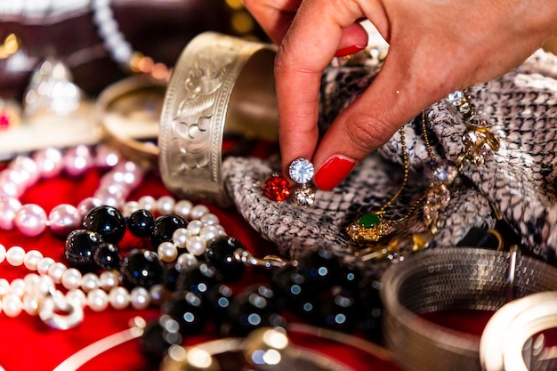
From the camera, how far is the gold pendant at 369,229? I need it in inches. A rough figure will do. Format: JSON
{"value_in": 15}

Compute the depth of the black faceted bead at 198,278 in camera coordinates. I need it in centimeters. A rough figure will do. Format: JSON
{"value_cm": 35}

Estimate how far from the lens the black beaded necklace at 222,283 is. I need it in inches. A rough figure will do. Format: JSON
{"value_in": 15}

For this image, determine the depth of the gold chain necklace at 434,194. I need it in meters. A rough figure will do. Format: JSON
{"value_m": 0.39}

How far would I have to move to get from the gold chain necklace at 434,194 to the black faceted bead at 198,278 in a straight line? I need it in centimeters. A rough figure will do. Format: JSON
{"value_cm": 10}

